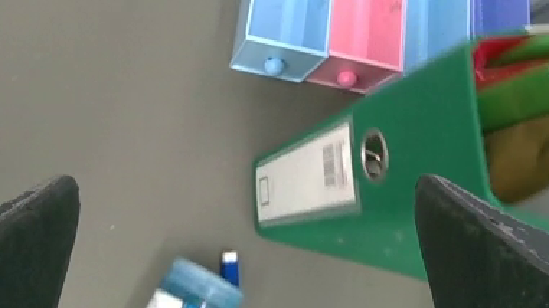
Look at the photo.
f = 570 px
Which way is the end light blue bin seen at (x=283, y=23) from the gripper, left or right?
right

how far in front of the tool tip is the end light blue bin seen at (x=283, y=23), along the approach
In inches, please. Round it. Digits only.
14

